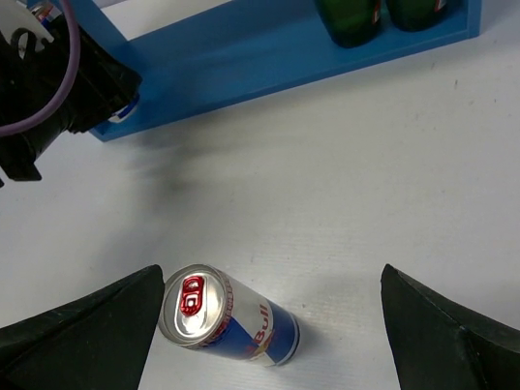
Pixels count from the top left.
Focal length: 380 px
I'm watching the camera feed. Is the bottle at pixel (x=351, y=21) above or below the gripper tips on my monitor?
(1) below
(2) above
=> 2
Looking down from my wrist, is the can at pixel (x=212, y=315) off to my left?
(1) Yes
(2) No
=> 1
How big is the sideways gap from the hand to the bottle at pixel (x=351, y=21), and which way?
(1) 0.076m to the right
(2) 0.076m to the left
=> 1
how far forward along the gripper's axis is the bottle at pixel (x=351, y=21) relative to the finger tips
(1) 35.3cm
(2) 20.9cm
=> 1
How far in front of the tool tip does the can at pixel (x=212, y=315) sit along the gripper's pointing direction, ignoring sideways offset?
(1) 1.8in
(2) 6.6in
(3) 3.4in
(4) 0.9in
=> 4
